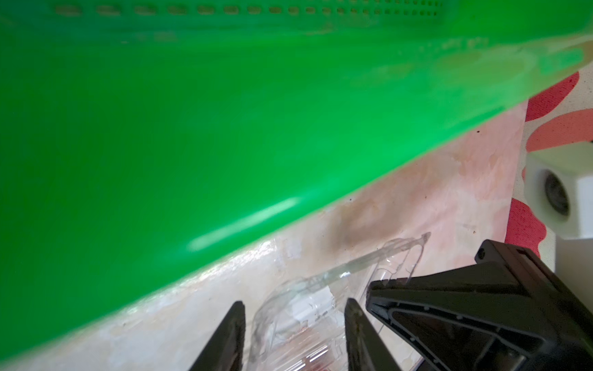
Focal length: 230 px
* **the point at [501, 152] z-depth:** 15 inches.
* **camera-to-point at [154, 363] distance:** 4 inches.
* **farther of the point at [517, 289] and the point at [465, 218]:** The point at [465, 218].
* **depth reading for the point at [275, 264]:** 6 inches.
